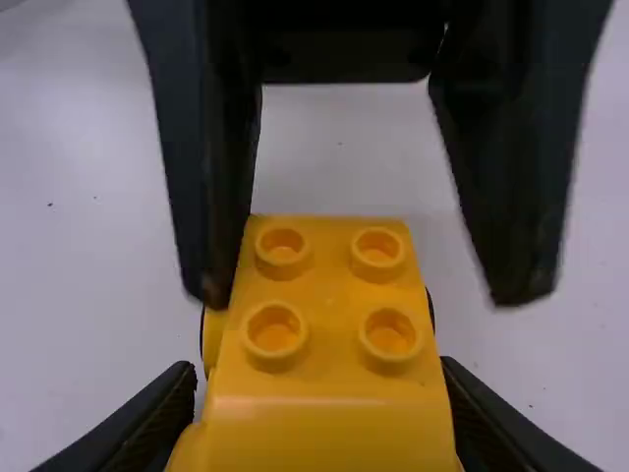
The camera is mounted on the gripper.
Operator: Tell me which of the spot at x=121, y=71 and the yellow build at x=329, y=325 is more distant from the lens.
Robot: the spot at x=121, y=71
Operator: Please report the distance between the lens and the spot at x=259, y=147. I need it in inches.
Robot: about 7.4 in
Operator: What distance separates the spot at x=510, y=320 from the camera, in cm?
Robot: about 12.9 cm
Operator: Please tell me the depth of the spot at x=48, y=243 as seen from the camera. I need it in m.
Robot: about 0.139 m
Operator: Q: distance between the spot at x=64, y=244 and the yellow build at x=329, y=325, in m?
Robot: about 0.123 m
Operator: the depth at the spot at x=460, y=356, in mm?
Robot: about 119 mm
